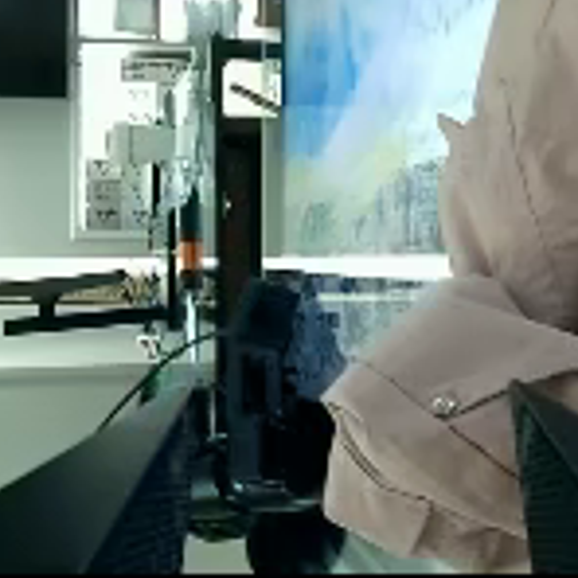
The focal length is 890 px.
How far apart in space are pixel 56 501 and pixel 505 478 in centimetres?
20.4

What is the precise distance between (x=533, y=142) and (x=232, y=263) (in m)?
1.046

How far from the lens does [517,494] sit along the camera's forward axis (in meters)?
0.289

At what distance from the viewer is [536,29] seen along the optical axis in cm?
40.0

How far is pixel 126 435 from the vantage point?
13.8 cm

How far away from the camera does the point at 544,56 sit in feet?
1.274

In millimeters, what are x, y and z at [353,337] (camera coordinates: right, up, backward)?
(58, -44, -810)

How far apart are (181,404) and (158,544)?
2.5 cm

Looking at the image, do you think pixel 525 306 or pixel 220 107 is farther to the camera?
pixel 220 107

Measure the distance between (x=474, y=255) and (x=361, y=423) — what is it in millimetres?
128

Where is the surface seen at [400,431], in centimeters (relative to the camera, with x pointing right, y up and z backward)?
(3.7, -4.8, -30.3)

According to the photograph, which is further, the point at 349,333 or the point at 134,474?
the point at 349,333

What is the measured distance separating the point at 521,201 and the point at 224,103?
106.8cm

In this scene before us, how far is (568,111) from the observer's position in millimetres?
372

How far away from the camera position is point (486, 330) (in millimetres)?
319

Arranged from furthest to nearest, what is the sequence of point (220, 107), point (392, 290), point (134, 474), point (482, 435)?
point (220, 107), point (392, 290), point (482, 435), point (134, 474)

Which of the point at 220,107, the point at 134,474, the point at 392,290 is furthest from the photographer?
the point at 220,107

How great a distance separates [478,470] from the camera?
29.2 centimetres

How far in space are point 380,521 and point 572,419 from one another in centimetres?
20.7

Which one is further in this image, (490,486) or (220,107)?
(220,107)

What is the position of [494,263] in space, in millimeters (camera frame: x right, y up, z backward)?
(89, 11, -393)

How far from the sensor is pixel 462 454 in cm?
29.3

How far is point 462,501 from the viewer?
0.295 metres
